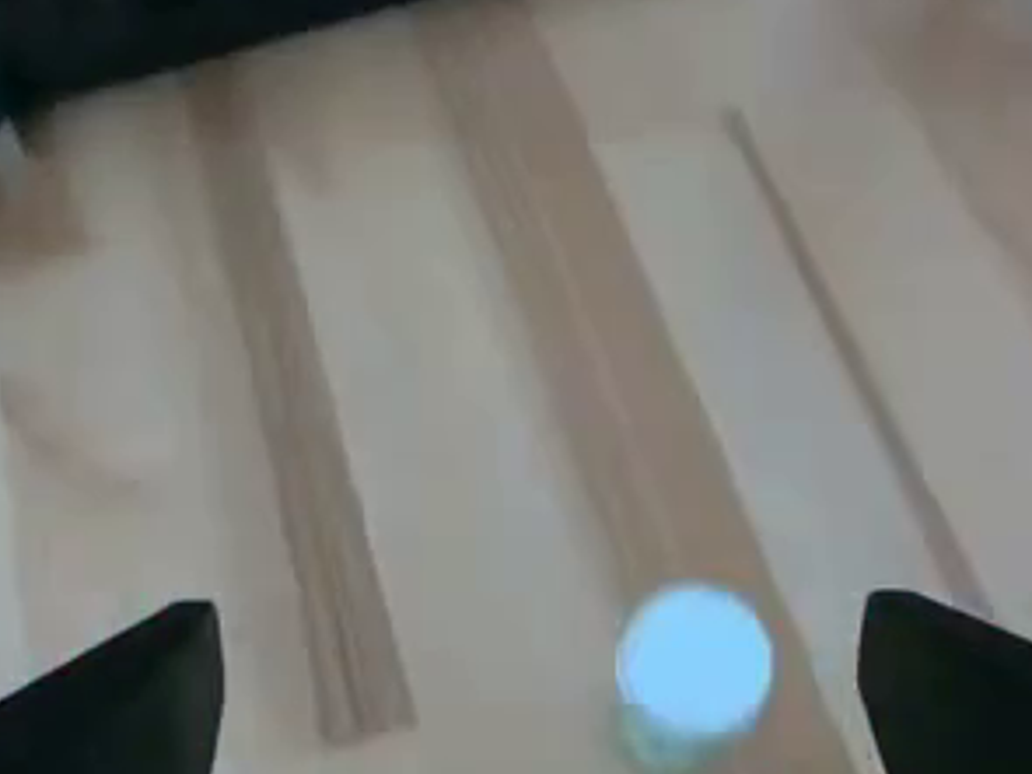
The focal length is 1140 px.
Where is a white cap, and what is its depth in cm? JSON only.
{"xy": [694, 642], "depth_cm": 20.0}
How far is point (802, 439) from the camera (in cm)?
28.1
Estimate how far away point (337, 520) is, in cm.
28.4
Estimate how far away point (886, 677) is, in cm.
10.1
